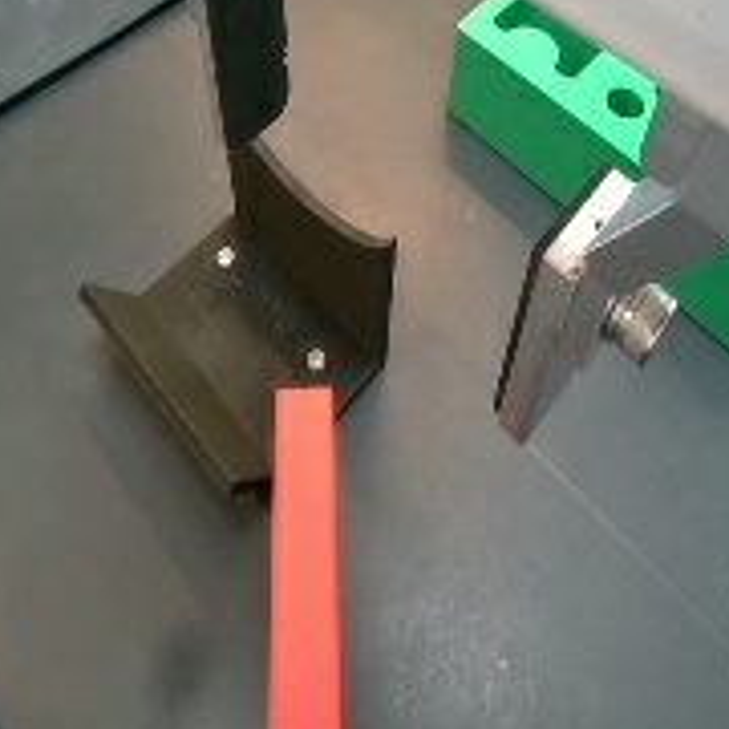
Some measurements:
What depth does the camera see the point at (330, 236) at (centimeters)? Maybe 31.2 centimeters.
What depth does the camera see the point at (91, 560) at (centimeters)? 29.2 centimeters, roughly.
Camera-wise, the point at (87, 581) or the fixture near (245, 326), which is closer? Pretty sure it's the point at (87, 581).
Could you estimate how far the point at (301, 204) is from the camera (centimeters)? Roughly 31.8 centimeters.
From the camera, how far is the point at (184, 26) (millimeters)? I'd estimate 469 millimeters.
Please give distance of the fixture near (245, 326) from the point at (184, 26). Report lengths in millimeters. roughly 227 millimeters
